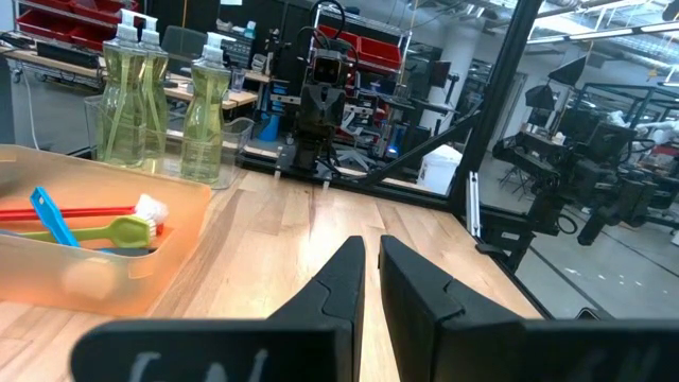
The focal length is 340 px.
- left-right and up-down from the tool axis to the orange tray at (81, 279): 227 mm left, 107 mm down.
